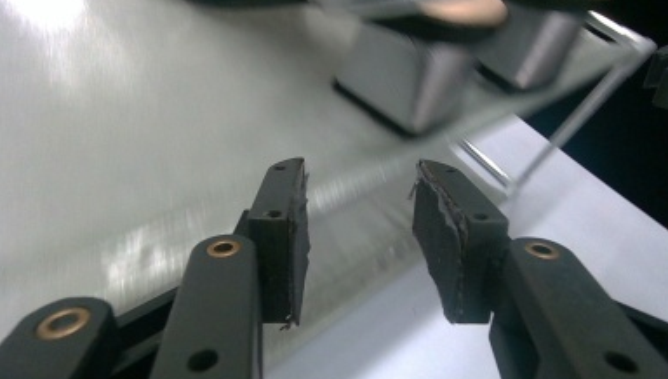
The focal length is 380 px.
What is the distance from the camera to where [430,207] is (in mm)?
97

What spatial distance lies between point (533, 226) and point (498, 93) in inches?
10.04

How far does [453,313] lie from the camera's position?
85mm

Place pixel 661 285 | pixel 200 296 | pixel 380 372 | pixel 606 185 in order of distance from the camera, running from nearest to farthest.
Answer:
pixel 200 296 < pixel 380 372 < pixel 661 285 < pixel 606 185

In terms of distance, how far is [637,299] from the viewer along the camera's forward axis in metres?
0.38

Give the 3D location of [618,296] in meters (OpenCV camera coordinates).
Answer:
(0.290, 0.109, 0.378)

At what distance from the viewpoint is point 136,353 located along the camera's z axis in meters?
0.06

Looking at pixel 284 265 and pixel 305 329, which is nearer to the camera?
pixel 284 265

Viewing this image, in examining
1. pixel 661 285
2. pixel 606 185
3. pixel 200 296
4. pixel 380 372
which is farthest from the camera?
pixel 606 185

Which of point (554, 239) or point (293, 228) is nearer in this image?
point (293, 228)

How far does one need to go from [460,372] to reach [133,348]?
29.2 centimetres

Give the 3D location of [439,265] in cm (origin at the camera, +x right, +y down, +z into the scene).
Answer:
(2.6, 1.9, 9.3)

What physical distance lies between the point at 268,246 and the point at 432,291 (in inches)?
11.34

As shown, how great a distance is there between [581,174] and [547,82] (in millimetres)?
346

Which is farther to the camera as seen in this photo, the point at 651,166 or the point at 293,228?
the point at 651,166

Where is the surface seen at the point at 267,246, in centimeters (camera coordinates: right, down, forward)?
(-1.4, 1.1, 7.6)

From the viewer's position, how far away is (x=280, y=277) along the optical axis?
0.255 ft

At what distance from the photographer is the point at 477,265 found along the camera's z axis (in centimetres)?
8.0

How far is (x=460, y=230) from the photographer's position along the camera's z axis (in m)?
0.08

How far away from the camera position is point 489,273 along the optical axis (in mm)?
80

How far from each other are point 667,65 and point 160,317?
0.28 metres

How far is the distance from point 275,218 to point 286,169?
0.069 ft

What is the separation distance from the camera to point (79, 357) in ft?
0.16
